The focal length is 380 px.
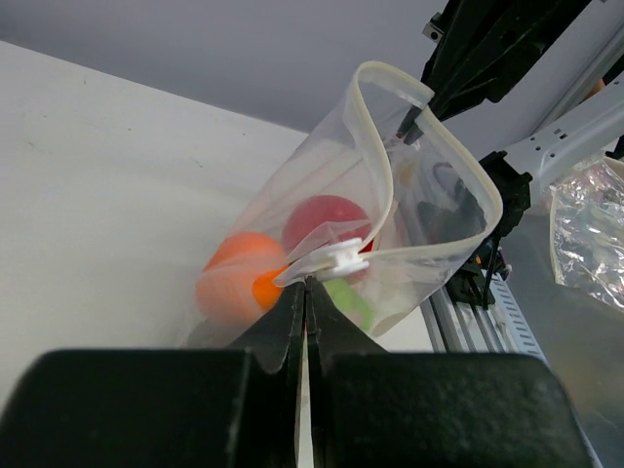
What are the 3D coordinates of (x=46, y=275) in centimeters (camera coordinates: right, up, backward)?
(-23.4, -3.3, -32.9)

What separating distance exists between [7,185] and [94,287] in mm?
155

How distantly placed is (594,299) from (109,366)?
0.773 meters

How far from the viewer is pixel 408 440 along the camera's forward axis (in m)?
0.033

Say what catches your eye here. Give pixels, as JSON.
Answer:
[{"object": "zipper", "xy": [385, 166]}]

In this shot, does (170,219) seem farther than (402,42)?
No

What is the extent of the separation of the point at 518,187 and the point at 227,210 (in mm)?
354

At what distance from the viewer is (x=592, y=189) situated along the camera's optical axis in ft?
2.618

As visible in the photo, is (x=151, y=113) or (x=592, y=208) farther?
(x=592, y=208)

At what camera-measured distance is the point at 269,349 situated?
0.079m

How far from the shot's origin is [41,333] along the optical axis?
29.4 centimetres

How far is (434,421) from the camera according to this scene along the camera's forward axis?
33 millimetres

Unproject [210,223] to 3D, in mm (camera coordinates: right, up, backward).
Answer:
(-121, 16, -444)

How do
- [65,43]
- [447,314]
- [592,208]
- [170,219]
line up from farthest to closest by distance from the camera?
[592,208], [65,43], [447,314], [170,219]

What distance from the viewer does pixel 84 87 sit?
547 millimetres

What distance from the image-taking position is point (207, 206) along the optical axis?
18.20 inches

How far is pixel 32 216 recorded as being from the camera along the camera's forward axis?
0.365 meters

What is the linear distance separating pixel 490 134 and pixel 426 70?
24.23 inches
